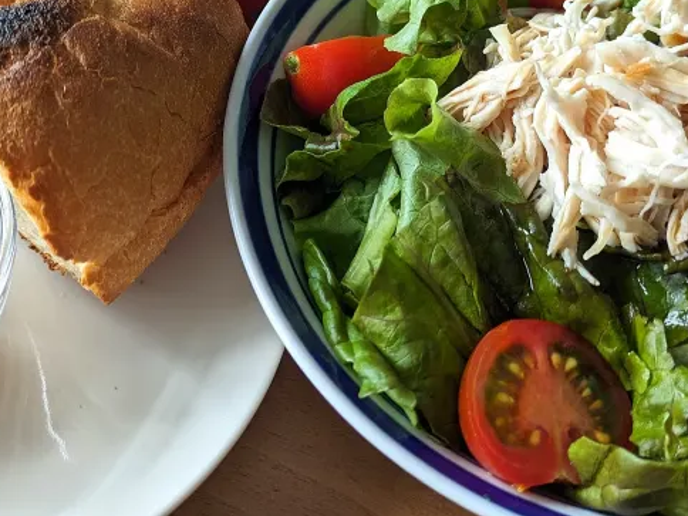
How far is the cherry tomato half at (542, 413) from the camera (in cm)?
25.2
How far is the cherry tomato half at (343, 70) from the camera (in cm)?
29.2
